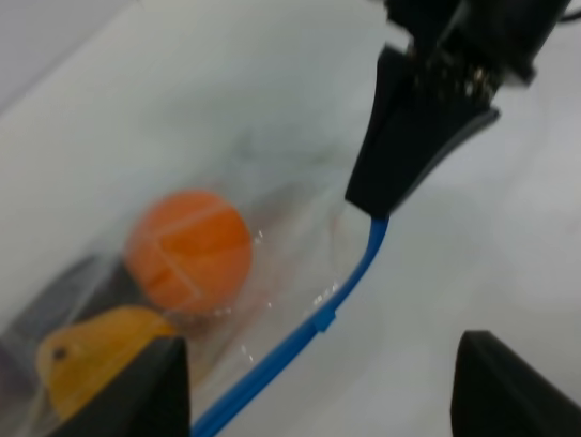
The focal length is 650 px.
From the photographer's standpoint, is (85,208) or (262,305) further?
(85,208)

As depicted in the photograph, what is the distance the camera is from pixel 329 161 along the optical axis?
446 millimetres

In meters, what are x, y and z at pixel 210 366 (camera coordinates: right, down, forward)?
(-0.045, 0.083, 0.367)

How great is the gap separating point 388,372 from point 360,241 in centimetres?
8.7

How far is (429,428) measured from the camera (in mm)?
320

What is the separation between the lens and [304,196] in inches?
16.97

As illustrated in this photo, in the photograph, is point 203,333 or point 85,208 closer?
point 203,333

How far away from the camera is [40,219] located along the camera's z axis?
0.472 metres

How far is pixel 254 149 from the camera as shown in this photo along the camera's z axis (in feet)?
1.538

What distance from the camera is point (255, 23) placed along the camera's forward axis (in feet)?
1.847

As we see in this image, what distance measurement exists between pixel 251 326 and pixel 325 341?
4.5 centimetres

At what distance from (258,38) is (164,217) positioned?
0.727 feet

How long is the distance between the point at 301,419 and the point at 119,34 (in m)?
0.408

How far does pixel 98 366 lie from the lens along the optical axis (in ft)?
1.096

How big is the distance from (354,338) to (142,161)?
0.222 metres

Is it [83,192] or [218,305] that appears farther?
[83,192]

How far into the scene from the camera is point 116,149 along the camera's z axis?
501 millimetres

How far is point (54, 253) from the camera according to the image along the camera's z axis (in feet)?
1.468

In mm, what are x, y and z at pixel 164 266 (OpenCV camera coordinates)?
(-73, 28, 380)

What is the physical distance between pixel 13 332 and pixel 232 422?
158 mm

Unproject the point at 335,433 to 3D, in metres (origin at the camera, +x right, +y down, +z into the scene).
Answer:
(0.023, 0.108, 0.329)
